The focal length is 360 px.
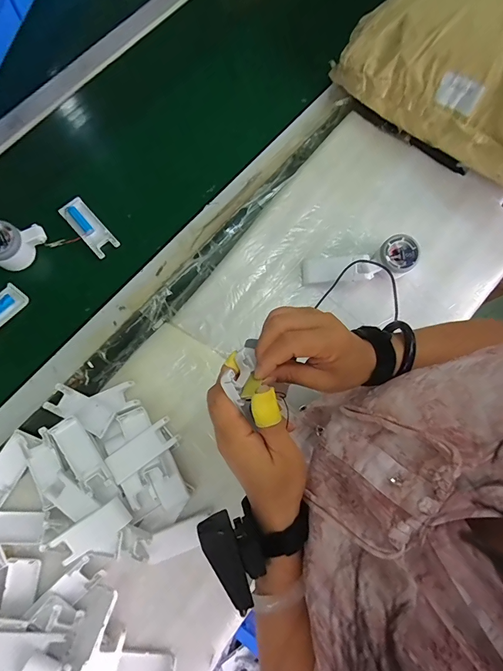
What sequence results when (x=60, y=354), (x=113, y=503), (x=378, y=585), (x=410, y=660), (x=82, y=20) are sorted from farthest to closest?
1. (x=82, y=20)
2. (x=60, y=354)
3. (x=113, y=503)
4. (x=378, y=585)
5. (x=410, y=660)

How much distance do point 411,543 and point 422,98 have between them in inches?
23.52

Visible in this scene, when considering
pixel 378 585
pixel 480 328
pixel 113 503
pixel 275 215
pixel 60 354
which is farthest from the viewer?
pixel 275 215

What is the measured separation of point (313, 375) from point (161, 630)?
0.43m

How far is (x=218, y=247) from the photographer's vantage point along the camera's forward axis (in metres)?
0.58

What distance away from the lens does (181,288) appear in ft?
1.88

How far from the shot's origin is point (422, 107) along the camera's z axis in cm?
54.8

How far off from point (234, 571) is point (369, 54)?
2.242 feet

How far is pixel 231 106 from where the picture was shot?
0.64 m

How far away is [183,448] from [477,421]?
0.38 metres

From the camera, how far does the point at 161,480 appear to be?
0.48 meters

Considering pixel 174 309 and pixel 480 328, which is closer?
pixel 480 328

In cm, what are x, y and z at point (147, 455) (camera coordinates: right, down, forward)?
(-14.0, 16.2, 49.2)

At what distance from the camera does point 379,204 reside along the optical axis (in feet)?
2.04

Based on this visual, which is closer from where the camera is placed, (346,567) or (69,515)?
(346,567)

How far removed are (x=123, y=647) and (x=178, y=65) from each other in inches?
34.74

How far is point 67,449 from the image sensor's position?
48.5cm

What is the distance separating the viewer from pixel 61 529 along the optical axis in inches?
18.49

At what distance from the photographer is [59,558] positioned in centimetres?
47.2

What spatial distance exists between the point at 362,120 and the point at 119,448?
25.85 inches

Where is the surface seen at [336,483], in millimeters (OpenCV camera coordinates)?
(73, 126, 302)

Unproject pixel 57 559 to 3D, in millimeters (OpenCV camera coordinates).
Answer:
(-252, 291, 472)

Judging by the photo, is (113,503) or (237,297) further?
(237,297)
